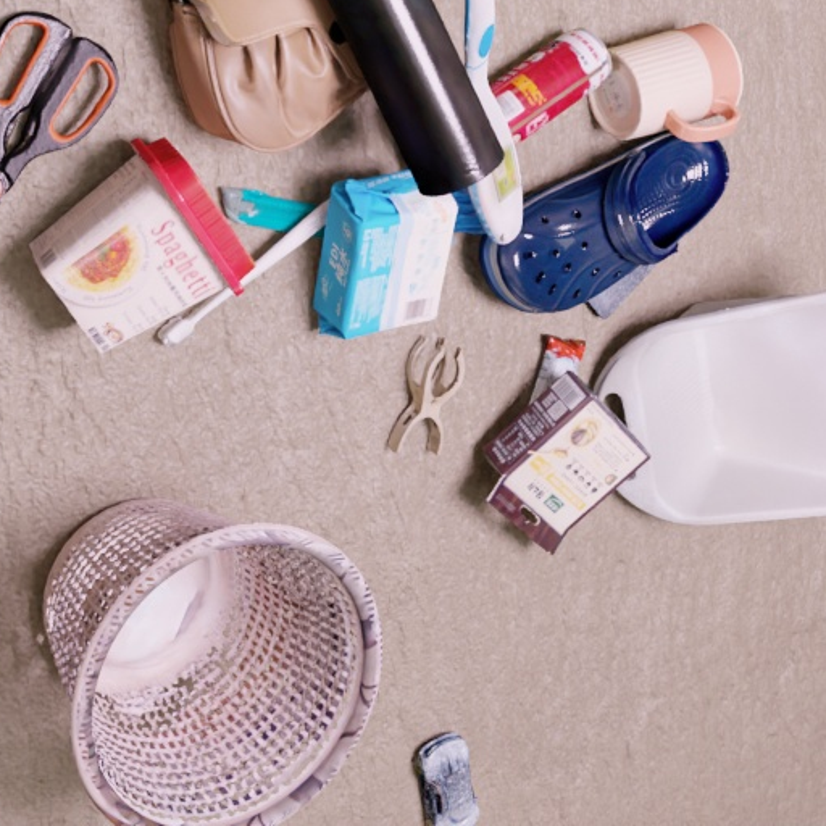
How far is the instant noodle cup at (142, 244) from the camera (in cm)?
104.0
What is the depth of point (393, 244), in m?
1.116
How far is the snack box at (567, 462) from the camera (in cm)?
127.9
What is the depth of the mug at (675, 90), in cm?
125.6
